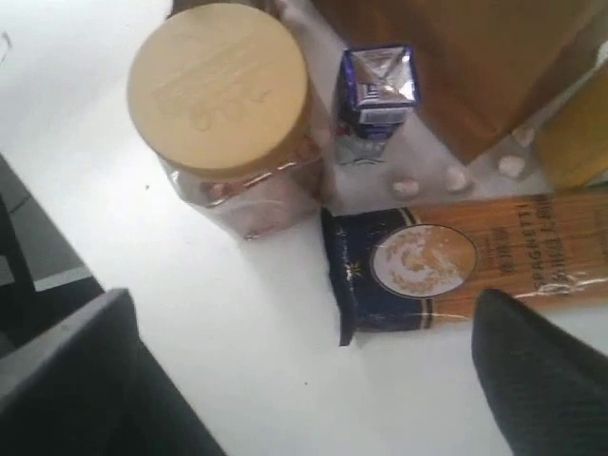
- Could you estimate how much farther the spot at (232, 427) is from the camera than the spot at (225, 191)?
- About 9.2 cm.
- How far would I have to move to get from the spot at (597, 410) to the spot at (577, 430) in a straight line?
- About 0.4 cm.
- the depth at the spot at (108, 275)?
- About 37.7 cm.
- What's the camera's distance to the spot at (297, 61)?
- About 23.2 cm.
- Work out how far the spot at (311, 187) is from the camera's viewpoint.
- About 30.3 cm.
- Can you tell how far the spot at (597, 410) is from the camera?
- About 6.9 cm.
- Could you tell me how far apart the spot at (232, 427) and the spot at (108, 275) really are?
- About 15.3 cm.
